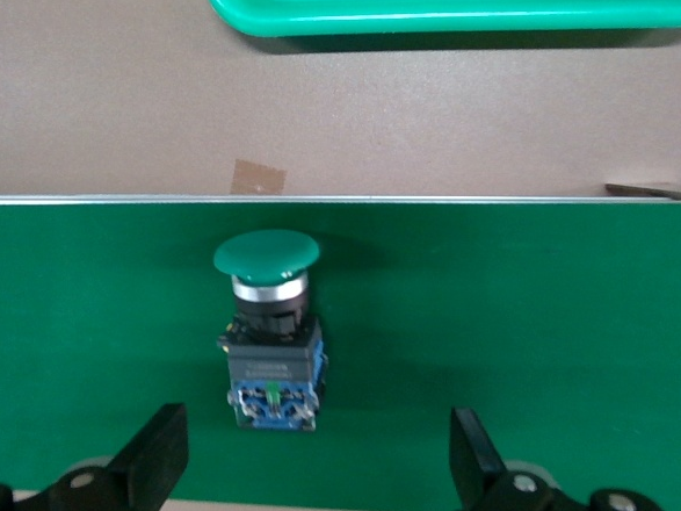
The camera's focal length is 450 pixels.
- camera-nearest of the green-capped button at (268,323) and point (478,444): point (478,444)
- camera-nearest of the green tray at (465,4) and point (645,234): point (645,234)
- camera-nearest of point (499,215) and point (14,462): point (499,215)
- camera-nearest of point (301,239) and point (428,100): point (301,239)
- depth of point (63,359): 21.0 cm
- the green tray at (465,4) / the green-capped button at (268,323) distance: 17.3 cm
